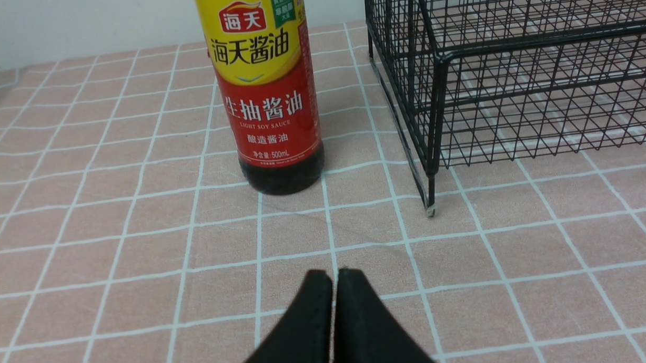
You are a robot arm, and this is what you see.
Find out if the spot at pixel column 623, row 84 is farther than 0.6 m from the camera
No.
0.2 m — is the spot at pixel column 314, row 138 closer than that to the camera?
No.
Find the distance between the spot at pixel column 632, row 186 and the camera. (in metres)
0.322 m.
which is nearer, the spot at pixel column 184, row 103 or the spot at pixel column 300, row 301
The spot at pixel column 300, row 301.
